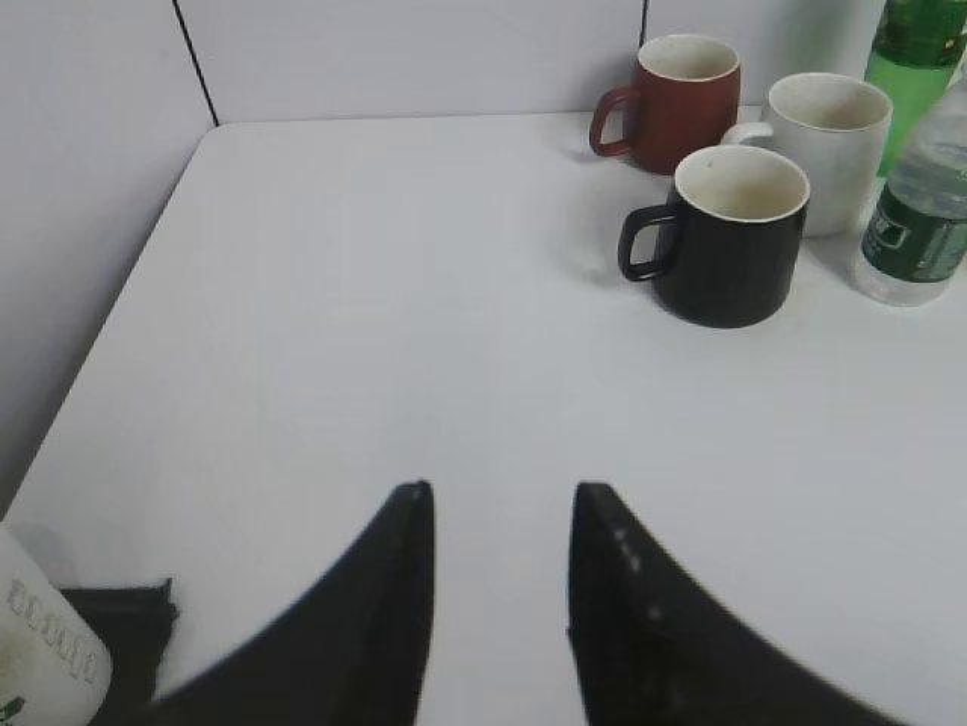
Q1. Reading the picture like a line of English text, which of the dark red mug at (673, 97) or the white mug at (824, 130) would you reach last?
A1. The white mug

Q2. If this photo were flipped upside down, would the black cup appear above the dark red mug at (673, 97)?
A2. Yes

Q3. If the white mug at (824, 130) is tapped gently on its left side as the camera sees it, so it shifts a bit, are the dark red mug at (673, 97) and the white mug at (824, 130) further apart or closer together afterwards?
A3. Further apart

